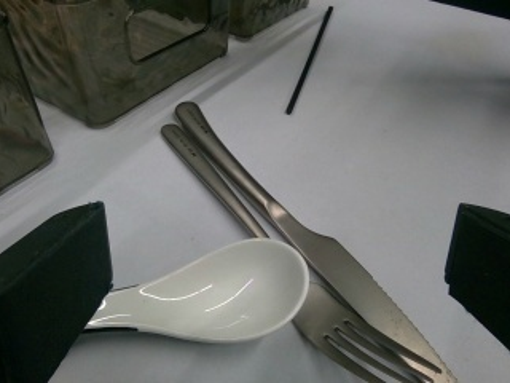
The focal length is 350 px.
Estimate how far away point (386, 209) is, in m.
0.200
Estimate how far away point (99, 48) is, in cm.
19.2
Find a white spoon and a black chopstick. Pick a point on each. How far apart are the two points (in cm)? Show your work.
White spoon: at (228, 299), depth ~ 14.2 cm
Black chopstick: at (290, 107), depth ~ 25.9 cm
Difference across the image ~ 11.4 cm
Depth difference = 25.9 - 14.2 = 11.7 cm
Total distance = sqrt(difference across the image**2 + depth difference**2) = sqrt(11.4**2 + 11.7**2) = 16.3 cm
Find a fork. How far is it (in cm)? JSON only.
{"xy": [353, 343], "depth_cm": 14.0}
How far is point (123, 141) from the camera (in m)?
0.216
